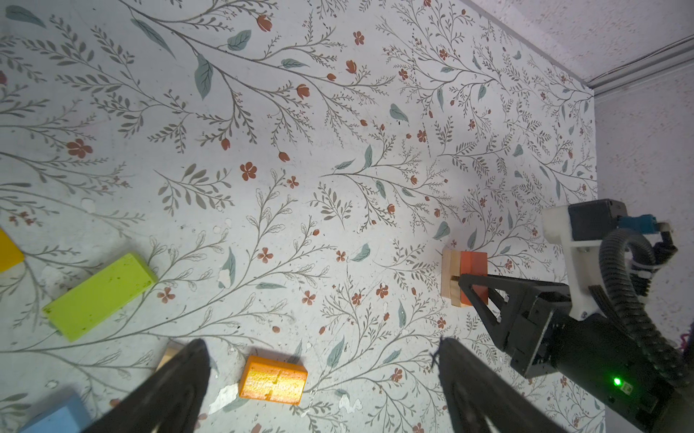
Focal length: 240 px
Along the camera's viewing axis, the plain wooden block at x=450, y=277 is 317 mm out.
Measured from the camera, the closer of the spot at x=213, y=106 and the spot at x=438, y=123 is the spot at x=213, y=106.
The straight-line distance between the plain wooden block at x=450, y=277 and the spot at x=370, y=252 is 119 mm.
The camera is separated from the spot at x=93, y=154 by 195 mm.
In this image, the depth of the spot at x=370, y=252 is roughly 289 mm.
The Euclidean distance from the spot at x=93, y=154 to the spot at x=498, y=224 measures 503 mm.
